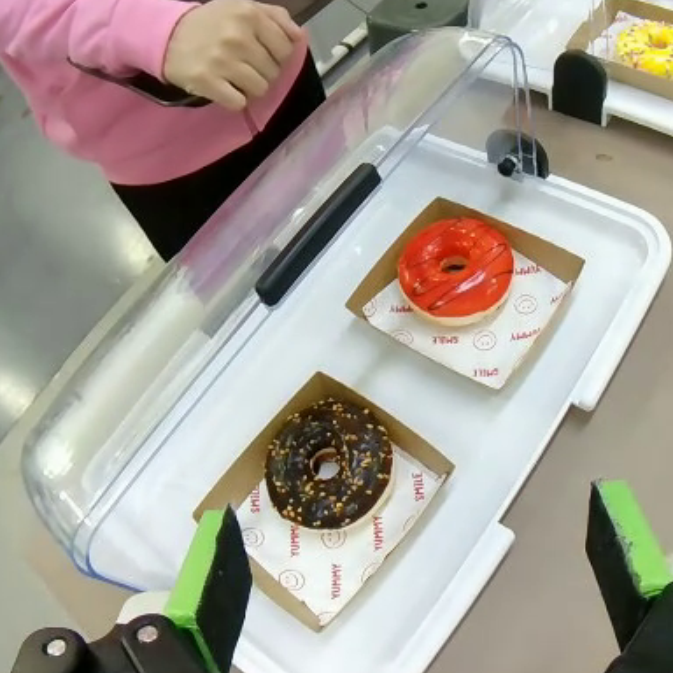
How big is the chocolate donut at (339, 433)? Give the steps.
Physical span: about 9.0 cm
Opposite edges: (313, 528), (344, 403)
Apparent span = sqrt((344 - 313)^2 + (528 - 403)^2) = 129 px
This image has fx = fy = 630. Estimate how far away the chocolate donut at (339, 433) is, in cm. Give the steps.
Distance from the camera = focal length * physical span / apparent span = 630 * 9.0 / 129 = 44.0 cm
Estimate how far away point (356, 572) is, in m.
0.410
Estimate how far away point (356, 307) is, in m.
0.497
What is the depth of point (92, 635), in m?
0.413
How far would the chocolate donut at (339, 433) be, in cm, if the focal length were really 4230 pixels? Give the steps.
Distance from the camera = focal length * physical span / apparent span = 4230 * 9.0 / 129 = 295.1 cm
